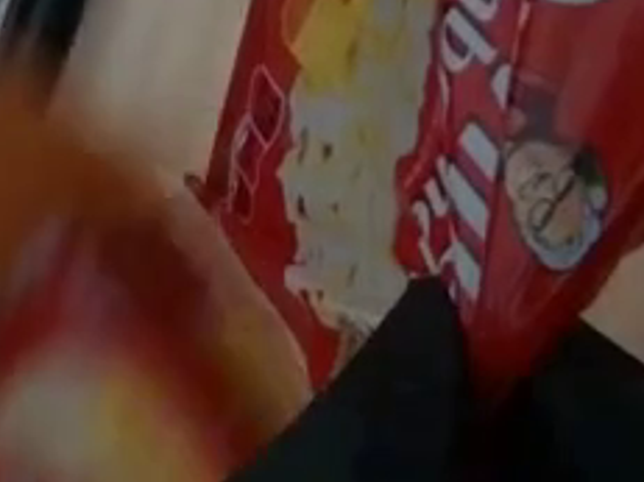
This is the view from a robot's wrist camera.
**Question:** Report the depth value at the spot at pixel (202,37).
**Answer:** 327 millimeters

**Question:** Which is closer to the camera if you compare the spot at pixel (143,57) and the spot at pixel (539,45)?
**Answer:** the spot at pixel (539,45)

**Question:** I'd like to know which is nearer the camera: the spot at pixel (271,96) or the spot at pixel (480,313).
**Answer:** the spot at pixel (480,313)

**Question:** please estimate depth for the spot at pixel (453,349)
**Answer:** 86 millimeters

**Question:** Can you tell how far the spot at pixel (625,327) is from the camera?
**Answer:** 269 millimeters

